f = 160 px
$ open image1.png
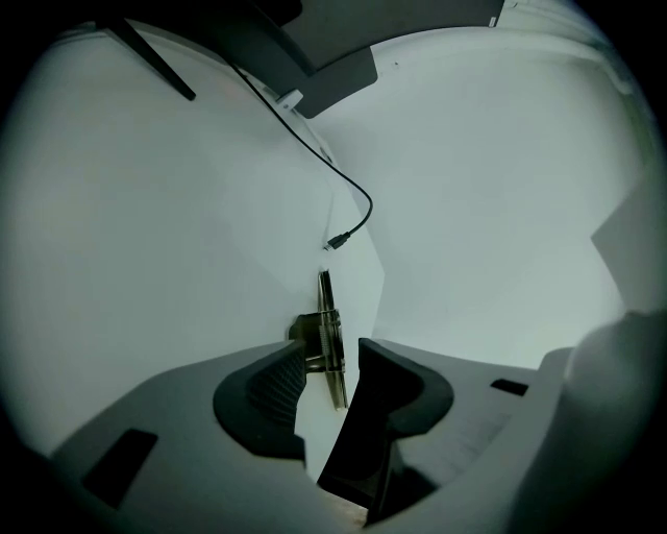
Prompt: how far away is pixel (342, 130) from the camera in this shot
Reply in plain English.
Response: Pixel (342, 130) has a depth from the camera of 54.2 centimetres.

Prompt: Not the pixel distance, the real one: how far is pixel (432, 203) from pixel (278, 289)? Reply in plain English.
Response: The Euclidean distance from pixel (432, 203) to pixel (278, 289) measures 64.4 centimetres.

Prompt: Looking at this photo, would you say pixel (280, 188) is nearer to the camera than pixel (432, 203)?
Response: yep

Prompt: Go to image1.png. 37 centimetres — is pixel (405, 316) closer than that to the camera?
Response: nope

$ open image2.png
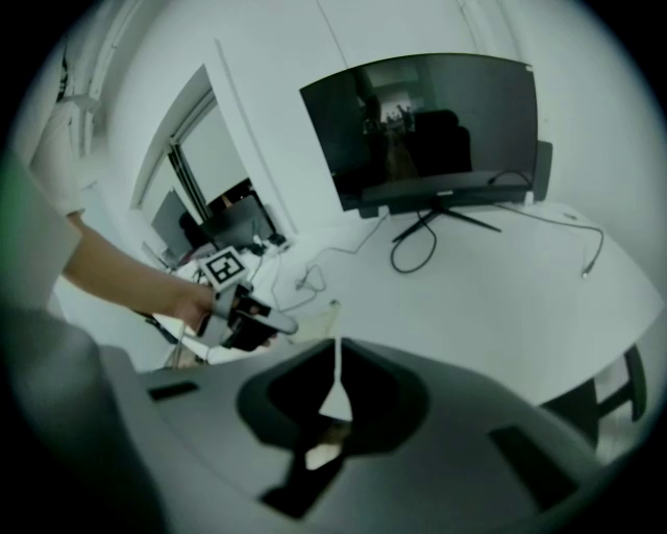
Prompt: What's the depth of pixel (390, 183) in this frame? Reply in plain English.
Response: Pixel (390, 183) lies at roughly 39.5 centimetres from the camera.

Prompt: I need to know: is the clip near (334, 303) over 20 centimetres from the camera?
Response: yep

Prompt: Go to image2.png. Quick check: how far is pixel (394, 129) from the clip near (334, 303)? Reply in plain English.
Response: The vector from pixel (394, 129) to the clip near (334, 303) has a length of 43.7 centimetres.

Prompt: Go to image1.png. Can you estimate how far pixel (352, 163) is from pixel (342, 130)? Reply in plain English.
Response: The distance from pixel (342, 130) to pixel (352, 163) is 15.8 centimetres.

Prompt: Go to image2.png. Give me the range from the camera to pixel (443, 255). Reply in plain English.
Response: Pixel (443, 255) has a depth from the camera of 34.6 centimetres.

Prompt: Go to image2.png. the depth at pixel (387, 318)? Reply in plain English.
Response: Measured from the camera, pixel (387, 318) is 27.7 centimetres away.

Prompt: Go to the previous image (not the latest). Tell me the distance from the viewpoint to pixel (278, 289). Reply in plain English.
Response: Pixel (278, 289) is at a depth of 14.3 centimetres.

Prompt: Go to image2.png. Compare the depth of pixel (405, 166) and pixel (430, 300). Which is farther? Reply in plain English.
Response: Of pixel (405, 166) and pixel (430, 300), the more remote from the camera is pixel (405, 166).

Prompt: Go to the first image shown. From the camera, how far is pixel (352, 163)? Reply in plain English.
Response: From the look of it, pixel (352, 163) is 58.1 centimetres from the camera.

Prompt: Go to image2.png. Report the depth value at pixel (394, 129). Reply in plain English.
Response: Pixel (394, 129) lies at roughly 29.6 centimetres from the camera.

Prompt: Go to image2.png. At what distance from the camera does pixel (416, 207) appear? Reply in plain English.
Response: Relative to the camera, pixel (416, 207) sits at a depth of 51.6 centimetres.

